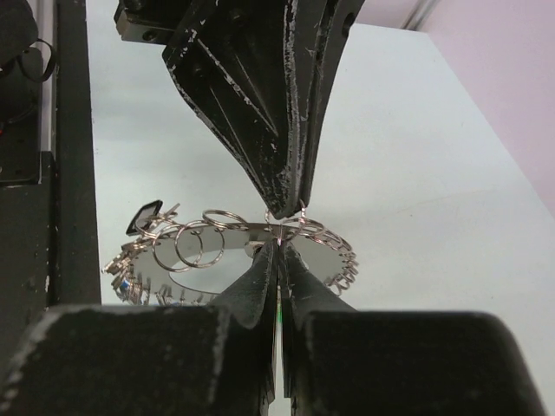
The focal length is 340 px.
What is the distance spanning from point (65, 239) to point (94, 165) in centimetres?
9.2

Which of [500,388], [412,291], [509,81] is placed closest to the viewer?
[500,388]

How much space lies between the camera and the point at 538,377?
418mm

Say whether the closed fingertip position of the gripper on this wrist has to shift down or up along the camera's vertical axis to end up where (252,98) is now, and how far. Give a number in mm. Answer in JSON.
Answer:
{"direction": "up", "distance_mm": 66}

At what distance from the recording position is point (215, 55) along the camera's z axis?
0.15 metres

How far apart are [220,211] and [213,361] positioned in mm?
354

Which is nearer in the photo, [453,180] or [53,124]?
[53,124]

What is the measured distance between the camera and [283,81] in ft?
0.46

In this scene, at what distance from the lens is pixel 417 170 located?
54.0cm

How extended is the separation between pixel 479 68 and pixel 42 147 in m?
0.77

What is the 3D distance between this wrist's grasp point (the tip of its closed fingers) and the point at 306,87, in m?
0.07

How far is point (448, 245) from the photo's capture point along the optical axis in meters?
0.48

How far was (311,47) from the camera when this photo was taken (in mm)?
137

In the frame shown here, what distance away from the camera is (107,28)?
0.49m

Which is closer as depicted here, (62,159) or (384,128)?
(62,159)

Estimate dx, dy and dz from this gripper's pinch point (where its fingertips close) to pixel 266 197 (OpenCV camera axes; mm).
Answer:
(-6, -23, 18)

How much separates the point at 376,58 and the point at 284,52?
616 millimetres

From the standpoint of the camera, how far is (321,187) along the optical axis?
461 mm

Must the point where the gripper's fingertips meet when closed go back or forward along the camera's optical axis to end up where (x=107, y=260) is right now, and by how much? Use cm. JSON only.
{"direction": "forward", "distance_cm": 18.1}

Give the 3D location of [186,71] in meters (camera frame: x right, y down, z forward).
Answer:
(-0.044, -0.065, 0.159)

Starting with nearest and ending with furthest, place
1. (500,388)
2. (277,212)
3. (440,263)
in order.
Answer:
(500,388) < (277,212) < (440,263)

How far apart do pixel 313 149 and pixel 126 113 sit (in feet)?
1.15

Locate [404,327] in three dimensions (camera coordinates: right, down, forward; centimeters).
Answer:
(1.2, 1.2, 3.3)

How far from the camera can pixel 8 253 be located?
0.993 feet

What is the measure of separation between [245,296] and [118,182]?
339 millimetres

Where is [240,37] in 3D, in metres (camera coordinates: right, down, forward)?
(-0.017, -0.073, 0.143)

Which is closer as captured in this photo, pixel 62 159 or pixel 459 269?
pixel 62 159
